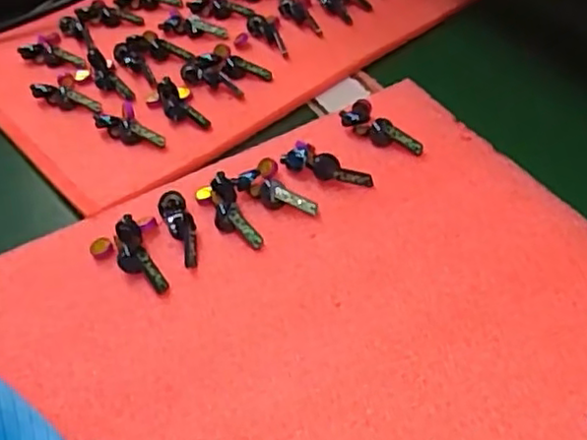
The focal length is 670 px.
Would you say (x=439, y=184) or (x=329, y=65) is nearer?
(x=439, y=184)

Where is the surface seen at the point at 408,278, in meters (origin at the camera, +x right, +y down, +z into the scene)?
(0.056, 0.029, 0.327)

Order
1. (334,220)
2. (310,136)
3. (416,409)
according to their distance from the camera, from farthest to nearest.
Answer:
(310,136)
(334,220)
(416,409)

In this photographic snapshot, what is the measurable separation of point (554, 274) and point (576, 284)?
0.037 feet

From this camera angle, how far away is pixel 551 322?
11.80 inches

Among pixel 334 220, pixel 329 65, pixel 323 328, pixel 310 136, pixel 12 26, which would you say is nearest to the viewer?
pixel 323 328

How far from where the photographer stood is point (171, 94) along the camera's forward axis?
0.45 meters

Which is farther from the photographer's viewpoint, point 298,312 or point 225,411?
point 298,312

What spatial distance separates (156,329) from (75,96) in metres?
0.21

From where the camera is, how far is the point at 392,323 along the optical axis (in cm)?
31.0

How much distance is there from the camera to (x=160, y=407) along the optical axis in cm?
29.5

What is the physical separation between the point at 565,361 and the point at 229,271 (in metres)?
0.17

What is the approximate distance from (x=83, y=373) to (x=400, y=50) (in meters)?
0.32

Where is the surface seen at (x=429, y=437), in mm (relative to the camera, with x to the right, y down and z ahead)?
(55, 88, 270)

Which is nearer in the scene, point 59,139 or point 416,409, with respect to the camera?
point 416,409

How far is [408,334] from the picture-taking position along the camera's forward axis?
30.5 centimetres

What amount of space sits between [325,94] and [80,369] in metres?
0.24

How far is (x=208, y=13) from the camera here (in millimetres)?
534

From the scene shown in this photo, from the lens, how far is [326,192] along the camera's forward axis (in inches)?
14.93

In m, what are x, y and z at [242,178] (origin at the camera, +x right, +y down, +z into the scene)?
(-0.029, -0.023, 0.379)

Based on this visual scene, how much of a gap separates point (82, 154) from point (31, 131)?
0.06m

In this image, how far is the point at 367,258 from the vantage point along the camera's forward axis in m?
0.34

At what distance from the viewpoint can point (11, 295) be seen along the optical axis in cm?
35.3
